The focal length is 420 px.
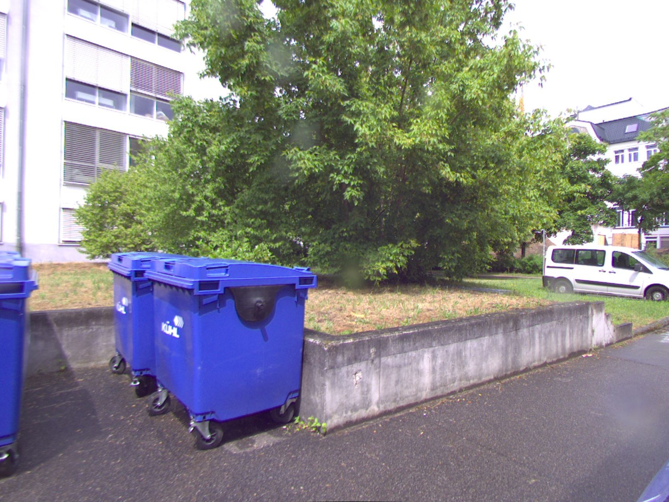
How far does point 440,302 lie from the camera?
5.28 meters

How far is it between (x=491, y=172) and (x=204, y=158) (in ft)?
19.0

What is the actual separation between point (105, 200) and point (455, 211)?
10536 millimetres

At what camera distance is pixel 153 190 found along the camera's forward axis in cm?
777

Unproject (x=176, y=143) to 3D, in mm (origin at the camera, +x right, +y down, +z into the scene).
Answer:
(-3382, -2227, 9066)

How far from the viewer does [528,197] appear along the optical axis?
823cm

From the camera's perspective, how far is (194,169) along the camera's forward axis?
867 centimetres

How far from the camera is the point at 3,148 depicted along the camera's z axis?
14.6m

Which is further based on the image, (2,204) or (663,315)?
(2,204)

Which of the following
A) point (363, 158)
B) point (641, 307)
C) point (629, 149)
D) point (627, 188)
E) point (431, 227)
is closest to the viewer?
point (363, 158)

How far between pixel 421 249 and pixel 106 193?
9.53m

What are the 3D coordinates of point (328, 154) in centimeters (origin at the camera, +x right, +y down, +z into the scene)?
(-10, -146, 649)

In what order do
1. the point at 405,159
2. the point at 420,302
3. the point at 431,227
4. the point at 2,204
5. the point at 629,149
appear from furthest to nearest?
the point at 629,149 > the point at 2,204 > the point at 431,227 > the point at 405,159 > the point at 420,302

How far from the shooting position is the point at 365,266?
25.1 ft

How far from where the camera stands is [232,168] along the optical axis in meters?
8.87

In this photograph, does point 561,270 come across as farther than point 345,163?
Yes

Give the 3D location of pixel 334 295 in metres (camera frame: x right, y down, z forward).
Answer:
(0.01, 0.65, 6.41)

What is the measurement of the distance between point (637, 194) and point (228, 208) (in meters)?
28.3

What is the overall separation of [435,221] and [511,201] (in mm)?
1501

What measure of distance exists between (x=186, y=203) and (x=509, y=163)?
240 inches

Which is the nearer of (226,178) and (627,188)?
(226,178)

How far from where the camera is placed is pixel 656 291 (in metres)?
12.8

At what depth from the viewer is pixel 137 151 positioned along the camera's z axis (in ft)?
31.2
